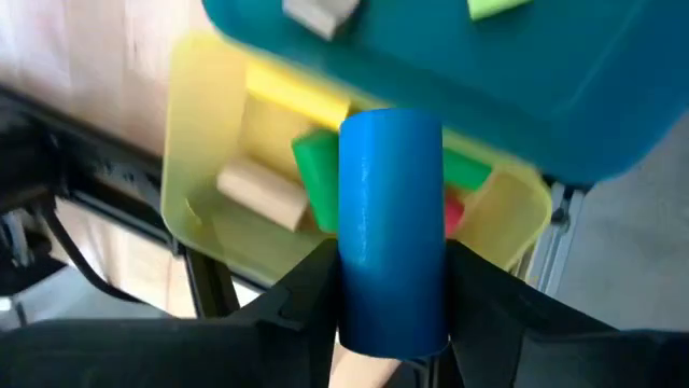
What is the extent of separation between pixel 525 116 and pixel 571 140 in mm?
32

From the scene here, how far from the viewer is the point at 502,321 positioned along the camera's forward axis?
0.066m

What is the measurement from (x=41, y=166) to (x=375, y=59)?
261 mm

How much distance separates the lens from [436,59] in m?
0.188

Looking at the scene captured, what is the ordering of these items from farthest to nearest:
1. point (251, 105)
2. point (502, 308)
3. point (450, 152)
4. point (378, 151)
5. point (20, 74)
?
point (20, 74) → point (251, 105) → point (450, 152) → point (378, 151) → point (502, 308)

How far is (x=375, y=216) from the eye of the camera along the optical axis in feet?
0.278

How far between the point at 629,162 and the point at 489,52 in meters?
0.087

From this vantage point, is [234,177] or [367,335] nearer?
[367,335]

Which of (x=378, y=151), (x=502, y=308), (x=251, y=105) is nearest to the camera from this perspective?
(x=502, y=308)

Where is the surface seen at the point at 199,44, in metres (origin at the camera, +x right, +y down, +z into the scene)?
(-0.068, -0.070, 0.160)

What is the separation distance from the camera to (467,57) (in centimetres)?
18.4

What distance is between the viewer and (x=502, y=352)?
6.6cm

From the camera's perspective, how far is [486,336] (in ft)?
0.237

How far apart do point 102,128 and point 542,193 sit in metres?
0.315

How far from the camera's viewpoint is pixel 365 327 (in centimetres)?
8.3

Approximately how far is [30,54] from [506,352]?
36.4 centimetres

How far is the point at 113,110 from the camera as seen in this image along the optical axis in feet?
0.879

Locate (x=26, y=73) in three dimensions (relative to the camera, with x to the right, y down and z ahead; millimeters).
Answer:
(-255, -98, 274)

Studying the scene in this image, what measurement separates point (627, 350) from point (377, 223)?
5.3cm

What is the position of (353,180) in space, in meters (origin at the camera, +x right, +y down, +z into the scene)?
(0.002, -0.004, 0.089)

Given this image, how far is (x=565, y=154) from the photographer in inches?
5.91

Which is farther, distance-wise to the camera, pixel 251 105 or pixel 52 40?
pixel 52 40

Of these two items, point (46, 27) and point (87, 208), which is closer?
point (46, 27)
